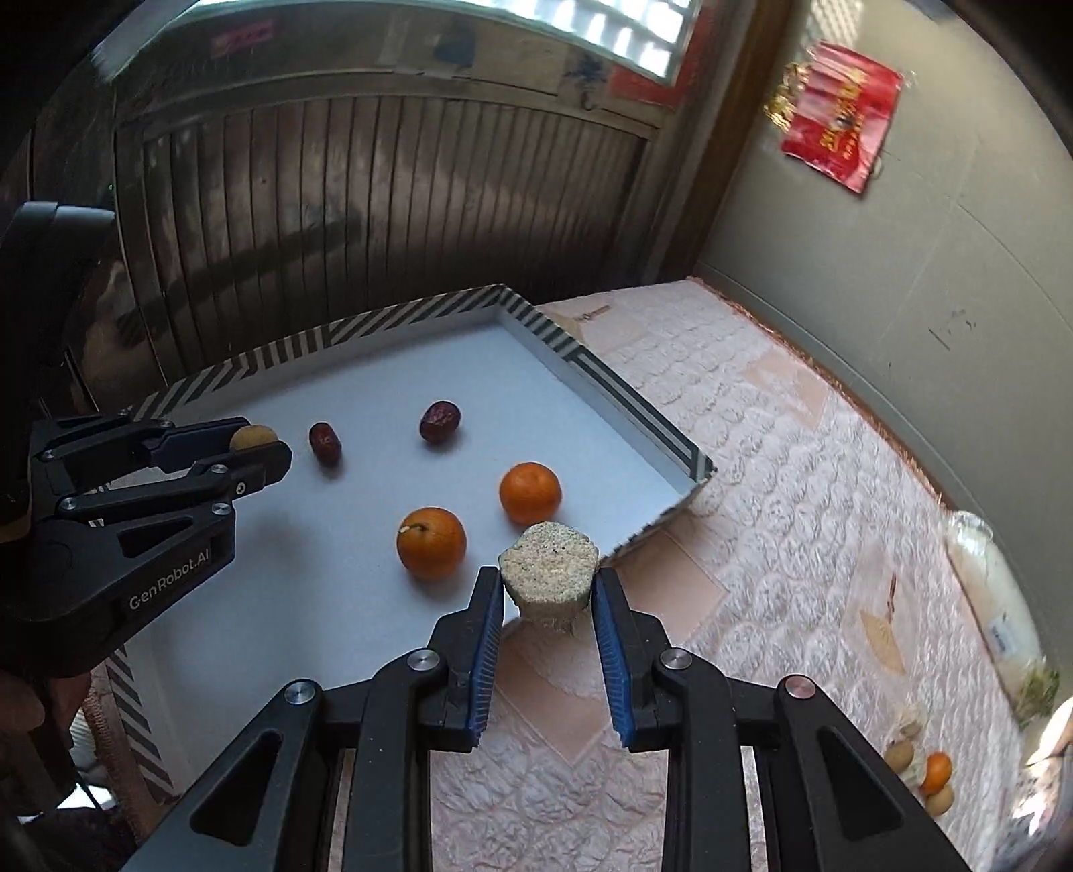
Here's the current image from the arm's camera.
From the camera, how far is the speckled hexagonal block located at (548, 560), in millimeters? 118 millimeters
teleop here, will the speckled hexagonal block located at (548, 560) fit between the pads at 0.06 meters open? Yes
